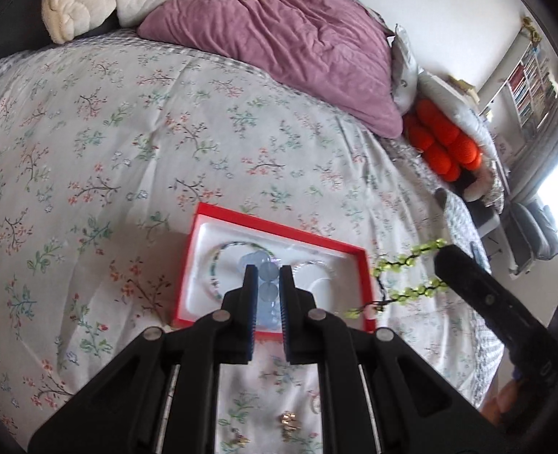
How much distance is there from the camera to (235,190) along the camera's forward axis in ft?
0.82

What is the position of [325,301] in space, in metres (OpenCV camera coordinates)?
(0.044, 0.071, 0.202)

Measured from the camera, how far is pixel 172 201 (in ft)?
0.68

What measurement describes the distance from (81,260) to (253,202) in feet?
0.63

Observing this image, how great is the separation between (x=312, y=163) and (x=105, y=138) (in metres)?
0.30

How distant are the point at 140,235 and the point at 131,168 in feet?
0.25

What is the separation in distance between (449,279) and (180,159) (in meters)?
0.27

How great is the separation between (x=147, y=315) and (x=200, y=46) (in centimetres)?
52.4

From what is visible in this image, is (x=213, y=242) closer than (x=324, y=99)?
Yes

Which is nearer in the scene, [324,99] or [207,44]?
[207,44]

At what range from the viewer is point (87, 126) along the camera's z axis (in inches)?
7.10

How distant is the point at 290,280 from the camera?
0.10 meters

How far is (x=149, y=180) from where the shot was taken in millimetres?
199

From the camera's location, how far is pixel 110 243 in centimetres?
15.5

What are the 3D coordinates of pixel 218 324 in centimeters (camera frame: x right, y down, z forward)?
(-2.2, 3.6, 7.4)

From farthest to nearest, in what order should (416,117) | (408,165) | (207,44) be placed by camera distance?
(416,117), (408,165), (207,44)

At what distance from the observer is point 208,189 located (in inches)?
9.10

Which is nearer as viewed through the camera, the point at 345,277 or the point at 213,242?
the point at 213,242

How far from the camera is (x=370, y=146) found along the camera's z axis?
0.45 m

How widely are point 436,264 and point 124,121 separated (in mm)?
334

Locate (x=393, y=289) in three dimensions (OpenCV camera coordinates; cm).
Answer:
(17.6, 9.7, 30.1)

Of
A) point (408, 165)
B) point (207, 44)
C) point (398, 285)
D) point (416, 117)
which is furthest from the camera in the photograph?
point (416, 117)

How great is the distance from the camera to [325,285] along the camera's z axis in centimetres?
21.0
